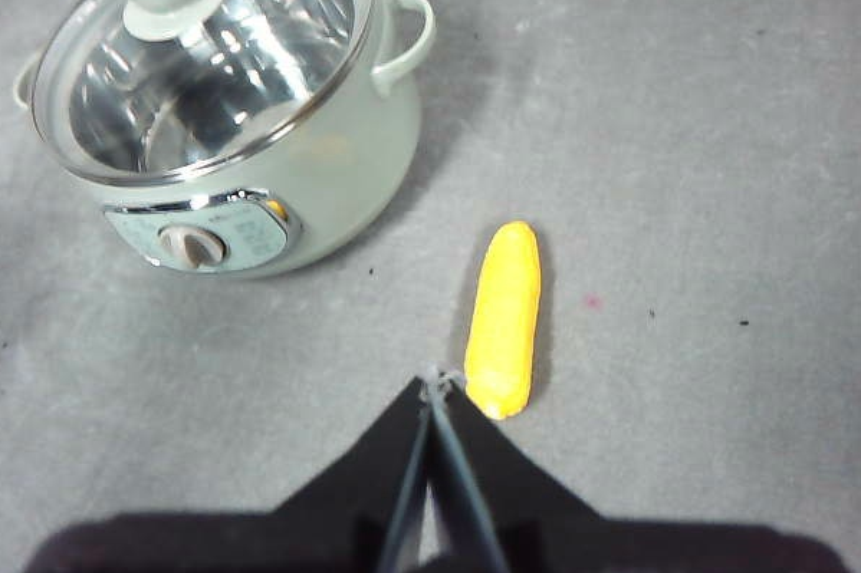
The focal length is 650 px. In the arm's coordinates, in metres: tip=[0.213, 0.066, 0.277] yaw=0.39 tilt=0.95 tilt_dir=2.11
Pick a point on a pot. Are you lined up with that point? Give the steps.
Pot: pixel (276, 183)
Going straight down, the gripper lands at: (533, 571)
Offset right in the image ≈ -0.129 m
Offset up in the image ≈ 0.197 m
Image right, in the arm's axes = (cos(yaw), sin(yaw)) = (cos(0.39), sin(0.39)) = (0.925, 0.380)
Image up, in the arm's axes = (-sin(yaw), cos(yaw)) = (-0.380, 0.925)
Move = offset right × image right + offset up × image up = -0.129 × (0.925, 0.380) + 0.197 × (-0.380, 0.925) = (-0.194, 0.133) m
New position = tip + move = (0.213, 0.066) + (-0.194, 0.133) = (0.019, 0.199) m
Length of the move = √((-0.194)² + 0.133²) = 0.235 m
Lined up (within 0.02 m)? 0.235 ≥ 0.02, so no
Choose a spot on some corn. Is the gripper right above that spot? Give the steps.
Corn: pixel (506, 316)
Going straight down, the gripper lands at: (533, 571)
Offset right in the image ≈ -0.003 m
Offset up in the image ≈ 0.135 m
Image right, in the arm's axes = (cos(yaw), sin(yaw)) = (cos(0.39), sin(0.39)) = (0.925, 0.380)
Image up, in the arm's axes = (-sin(yaw), cos(yaw)) = (-0.380, 0.925)
Move = offset right × image right + offset up × image up = -0.003 × (0.925, 0.380) + 0.135 × (-0.380, 0.925) = (-0.054, 0.124) m
New position = tip + move = (0.213, 0.066) + (-0.054, 0.124) = (0.159, 0.190) m
Length of the move = √((-0.054)² + 0.124²) = 0.135 m
Lined up (within 0.02 m)? 0.135 ≥ 0.02, so no
